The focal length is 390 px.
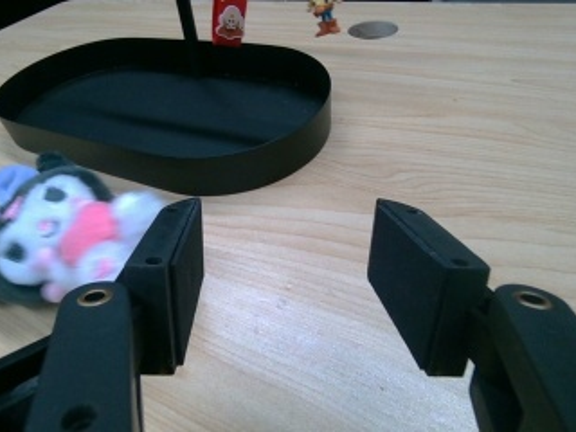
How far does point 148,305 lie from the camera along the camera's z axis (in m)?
0.071

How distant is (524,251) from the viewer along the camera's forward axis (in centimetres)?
19.3

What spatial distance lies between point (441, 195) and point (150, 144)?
0.656ft

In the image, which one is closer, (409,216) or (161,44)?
(409,216)

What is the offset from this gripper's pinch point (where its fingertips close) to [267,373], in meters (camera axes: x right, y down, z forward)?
(-0.008, 0.057, 0.045)

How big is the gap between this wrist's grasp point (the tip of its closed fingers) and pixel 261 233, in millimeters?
102

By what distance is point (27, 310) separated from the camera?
187 mm

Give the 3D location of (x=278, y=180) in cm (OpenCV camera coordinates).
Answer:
(-0.7, -2.2, 24.4)

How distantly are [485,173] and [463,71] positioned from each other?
134mm

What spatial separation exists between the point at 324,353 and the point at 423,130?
0.175m

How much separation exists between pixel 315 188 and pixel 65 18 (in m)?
0.554

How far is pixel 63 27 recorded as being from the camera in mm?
531

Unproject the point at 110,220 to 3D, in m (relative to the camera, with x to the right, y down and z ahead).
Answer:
(-0.078, 0.002, 0.167)

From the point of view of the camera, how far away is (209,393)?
153 millimetres

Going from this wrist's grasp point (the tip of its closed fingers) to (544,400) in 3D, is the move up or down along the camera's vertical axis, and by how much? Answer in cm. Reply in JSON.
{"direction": "down", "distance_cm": 1.7}

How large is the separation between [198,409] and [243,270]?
6.8cm

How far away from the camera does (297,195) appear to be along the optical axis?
234 mm

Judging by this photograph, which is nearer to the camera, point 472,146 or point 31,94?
point 472,146

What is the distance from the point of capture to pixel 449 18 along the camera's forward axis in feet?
1.342

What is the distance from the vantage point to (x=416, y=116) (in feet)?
0.937

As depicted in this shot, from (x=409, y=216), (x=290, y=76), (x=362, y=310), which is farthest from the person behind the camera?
(x=290, y=76)

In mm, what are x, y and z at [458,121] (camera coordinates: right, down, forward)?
(115, -64, 276)

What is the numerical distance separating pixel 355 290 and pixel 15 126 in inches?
10.82

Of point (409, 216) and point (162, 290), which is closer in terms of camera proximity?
point (162, 290)

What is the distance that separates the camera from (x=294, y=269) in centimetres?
19.5

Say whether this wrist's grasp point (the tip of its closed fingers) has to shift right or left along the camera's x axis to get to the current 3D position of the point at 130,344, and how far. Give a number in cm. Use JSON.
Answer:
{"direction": "left", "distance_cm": 2.3}

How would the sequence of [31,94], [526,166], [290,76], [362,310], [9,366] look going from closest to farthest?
[9,366] → [362,310] → [526,166] → [290,76] → [31,94]
